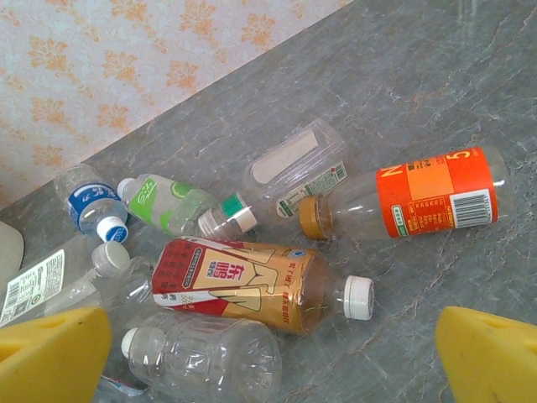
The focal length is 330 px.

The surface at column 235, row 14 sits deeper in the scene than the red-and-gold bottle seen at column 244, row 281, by 0.25 meters.
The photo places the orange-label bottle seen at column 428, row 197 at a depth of 0.24 meters.
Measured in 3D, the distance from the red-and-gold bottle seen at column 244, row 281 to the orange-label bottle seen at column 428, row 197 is 0.15 meters.
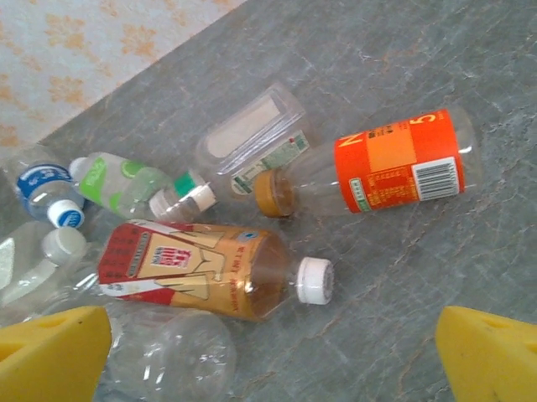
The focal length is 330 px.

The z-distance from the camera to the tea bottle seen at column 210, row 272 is 0.22 meters.
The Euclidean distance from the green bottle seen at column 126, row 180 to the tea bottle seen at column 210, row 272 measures 0.15 meters.
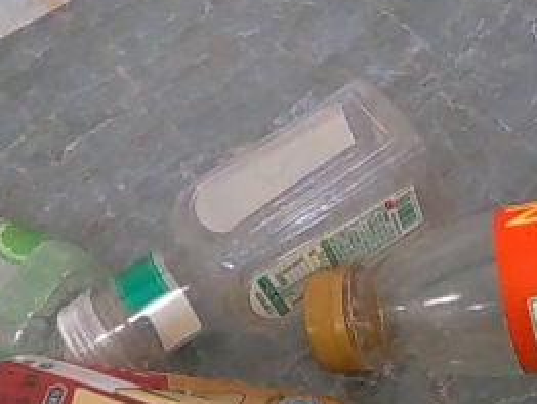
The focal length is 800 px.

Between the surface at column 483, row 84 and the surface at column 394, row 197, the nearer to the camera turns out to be the surface at column 394, row 197.
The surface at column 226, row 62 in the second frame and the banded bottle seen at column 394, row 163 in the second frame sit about 0.31 meters from each other.
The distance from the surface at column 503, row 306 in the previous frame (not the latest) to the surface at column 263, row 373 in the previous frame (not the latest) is 0.17 meters.
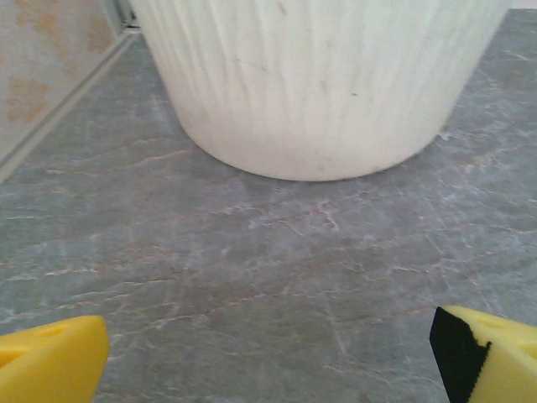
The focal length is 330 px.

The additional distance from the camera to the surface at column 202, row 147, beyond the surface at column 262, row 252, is 0.05 meters.
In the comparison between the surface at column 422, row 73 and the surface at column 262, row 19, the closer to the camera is the surface at column 262, row 19.
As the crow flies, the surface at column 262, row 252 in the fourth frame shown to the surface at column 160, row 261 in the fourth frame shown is 0.06 meters.
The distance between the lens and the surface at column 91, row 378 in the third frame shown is 0.28 meters.
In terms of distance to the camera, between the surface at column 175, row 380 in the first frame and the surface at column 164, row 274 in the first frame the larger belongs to the surface at column 164, row 274 in the first frame.
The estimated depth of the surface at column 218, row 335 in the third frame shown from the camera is 0.35 meters.
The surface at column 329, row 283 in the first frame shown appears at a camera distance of 0.24 meters.
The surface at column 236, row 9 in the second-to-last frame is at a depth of 0.49 meters.
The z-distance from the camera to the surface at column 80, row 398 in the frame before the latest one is 0.27 meters.
